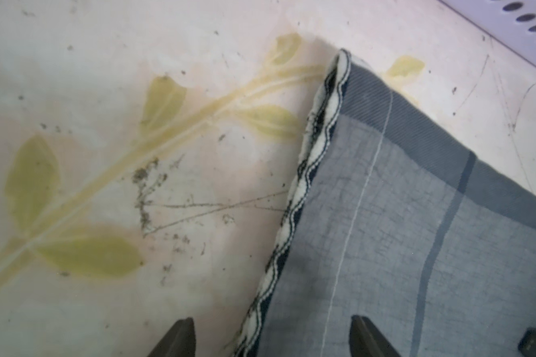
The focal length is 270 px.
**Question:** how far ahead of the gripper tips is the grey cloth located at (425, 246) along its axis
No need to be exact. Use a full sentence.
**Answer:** Counting only the direction the gripper points, the grey cloth located at (425, 246) is ahead of the jaw tips by 5 cm.

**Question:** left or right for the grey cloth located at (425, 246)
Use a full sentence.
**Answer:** With the gripper as reference, the grey cloth located at (425, 246) sits to the right.

